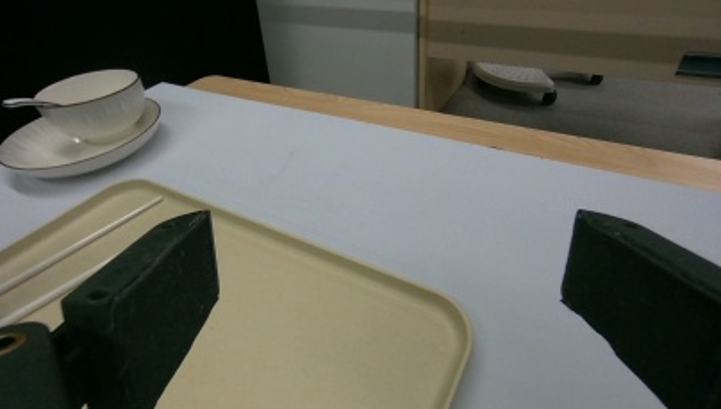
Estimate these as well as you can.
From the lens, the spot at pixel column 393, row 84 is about 1552 mm away.
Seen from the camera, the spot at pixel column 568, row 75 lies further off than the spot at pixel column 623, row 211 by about 1628 mm.
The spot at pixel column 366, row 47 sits 1498 mm from the camera.
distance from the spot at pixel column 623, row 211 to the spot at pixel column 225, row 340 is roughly 325 mm
